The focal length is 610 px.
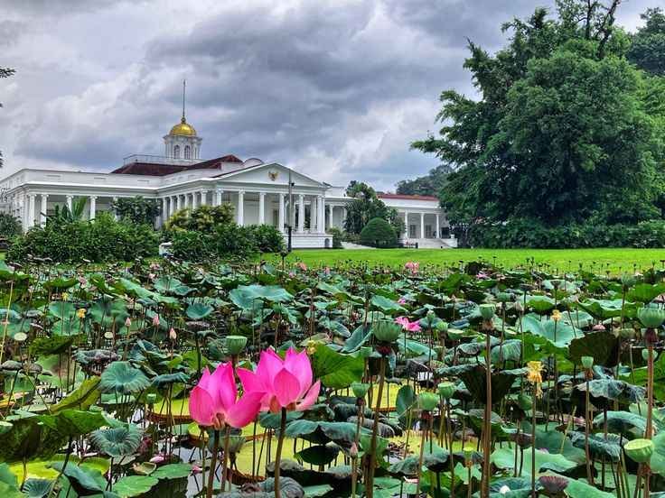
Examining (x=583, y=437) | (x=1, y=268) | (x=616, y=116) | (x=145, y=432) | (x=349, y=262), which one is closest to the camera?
(x=583, y=437)

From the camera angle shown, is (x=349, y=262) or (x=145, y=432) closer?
(x=145, y=432)

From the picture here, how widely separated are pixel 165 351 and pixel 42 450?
1.37m

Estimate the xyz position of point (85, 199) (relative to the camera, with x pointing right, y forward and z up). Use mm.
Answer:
(-7877, 19453, 1570)

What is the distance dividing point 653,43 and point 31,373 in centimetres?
3886

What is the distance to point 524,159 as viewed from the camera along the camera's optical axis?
71.3ft

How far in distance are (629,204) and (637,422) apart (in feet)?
73.1

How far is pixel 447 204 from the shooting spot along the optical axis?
80.2 feet

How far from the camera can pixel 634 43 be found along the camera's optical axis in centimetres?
3388

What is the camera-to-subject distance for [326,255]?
1616cm

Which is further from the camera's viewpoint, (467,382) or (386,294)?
(386,294)

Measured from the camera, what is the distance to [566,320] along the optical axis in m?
2.51

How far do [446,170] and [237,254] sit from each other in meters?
63.3

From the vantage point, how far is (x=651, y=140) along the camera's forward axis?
2025cm

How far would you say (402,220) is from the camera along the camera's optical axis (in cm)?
4294

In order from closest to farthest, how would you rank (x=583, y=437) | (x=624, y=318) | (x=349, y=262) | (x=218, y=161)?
(x=583, y=437), (x=624, y=318), (x=349, y=262), (x=218, y=161)

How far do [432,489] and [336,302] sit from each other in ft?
6.55

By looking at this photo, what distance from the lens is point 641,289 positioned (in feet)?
8.23

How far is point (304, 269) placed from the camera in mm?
7035

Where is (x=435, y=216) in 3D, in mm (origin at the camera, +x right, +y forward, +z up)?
(7693, 45781, 2474)

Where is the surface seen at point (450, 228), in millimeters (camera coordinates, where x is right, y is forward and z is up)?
(8538, 44188, 1472)

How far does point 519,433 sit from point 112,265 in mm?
7700

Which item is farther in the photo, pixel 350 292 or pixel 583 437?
pixel 350 292
